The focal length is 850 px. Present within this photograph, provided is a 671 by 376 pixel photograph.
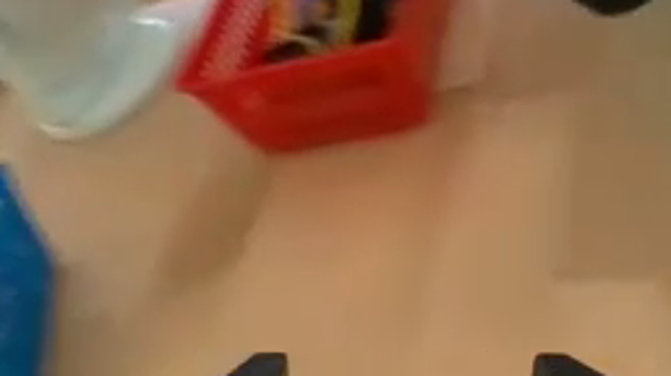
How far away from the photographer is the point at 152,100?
1.664 feet

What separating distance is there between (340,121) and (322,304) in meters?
0.093

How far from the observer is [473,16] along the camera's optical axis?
1.403 ft

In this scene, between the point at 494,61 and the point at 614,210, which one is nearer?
the point at 614,210

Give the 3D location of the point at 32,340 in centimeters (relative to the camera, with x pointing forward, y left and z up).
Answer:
(37.7, 13.7, -6.9)

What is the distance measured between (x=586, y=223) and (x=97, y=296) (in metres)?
0.227

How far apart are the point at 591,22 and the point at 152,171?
0.763ft

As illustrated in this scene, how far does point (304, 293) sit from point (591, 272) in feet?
0.375

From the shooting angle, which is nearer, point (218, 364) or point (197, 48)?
point (218, 364)

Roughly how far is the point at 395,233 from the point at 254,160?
0.106 metres

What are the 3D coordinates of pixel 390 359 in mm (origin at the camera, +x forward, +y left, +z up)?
(301, -20, -62)

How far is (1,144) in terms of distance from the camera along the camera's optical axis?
553mm

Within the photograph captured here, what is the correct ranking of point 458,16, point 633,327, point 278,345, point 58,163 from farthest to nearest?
point 58,163, point 458,16, point 278,345, point 633,327

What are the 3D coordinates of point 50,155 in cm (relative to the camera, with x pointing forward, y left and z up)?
(51.3, 17.3, 1.9)

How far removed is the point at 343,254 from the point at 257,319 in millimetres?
44

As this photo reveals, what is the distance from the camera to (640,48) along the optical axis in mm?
360

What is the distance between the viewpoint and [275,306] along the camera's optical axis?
345 millimetres

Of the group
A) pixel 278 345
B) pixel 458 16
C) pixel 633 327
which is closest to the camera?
pixel 633 327

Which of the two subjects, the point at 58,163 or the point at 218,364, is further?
the point at 58,163

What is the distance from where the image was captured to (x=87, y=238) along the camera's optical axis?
436 mm

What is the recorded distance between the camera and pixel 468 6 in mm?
436

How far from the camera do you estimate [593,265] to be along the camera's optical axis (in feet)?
0.961

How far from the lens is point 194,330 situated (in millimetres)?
355
